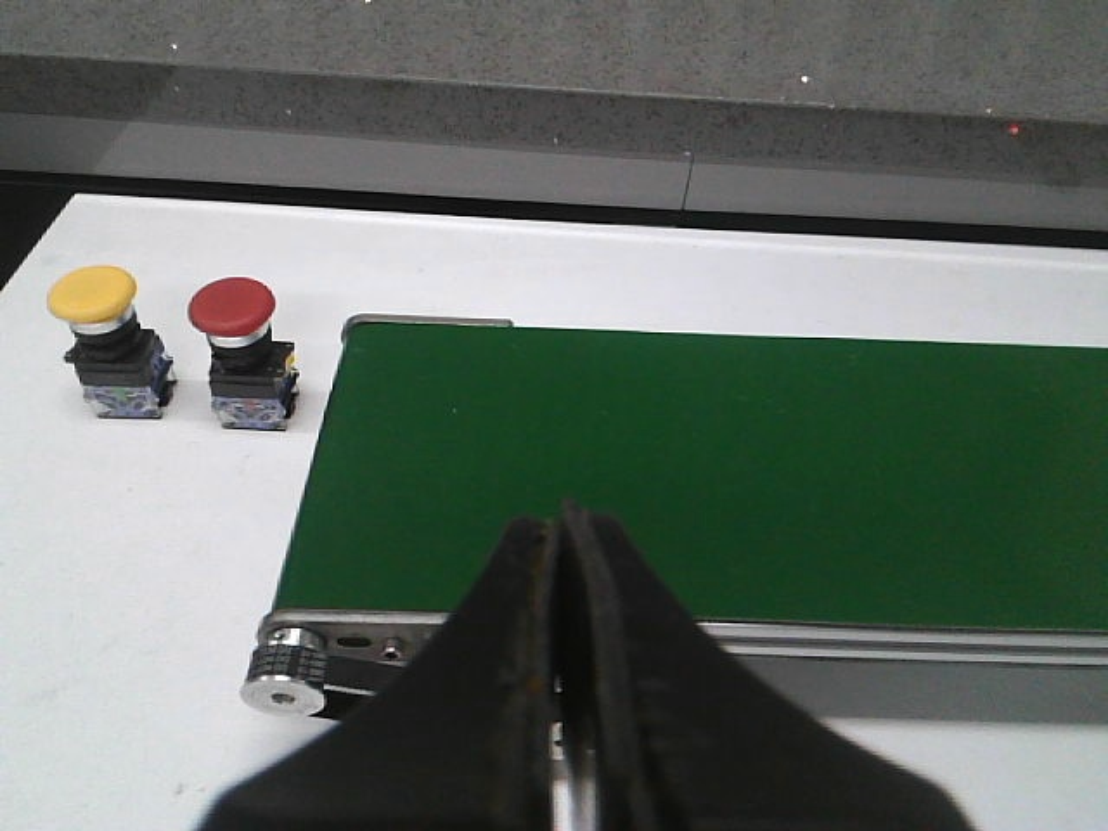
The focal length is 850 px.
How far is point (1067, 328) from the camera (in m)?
0.524
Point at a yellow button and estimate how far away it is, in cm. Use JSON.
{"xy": [97, 293], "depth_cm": 39.9}
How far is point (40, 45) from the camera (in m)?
0.522
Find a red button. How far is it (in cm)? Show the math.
Location: (232, 307)
Edges: (189, 307), (274, 307)
Apparent size = 274 - 189 = 85 px
True size ≈ 3.8 cm
Distance = focal length * true size / apparent size = 850 * 3.8 / 85 = 38.0 cm
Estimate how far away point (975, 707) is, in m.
0.352
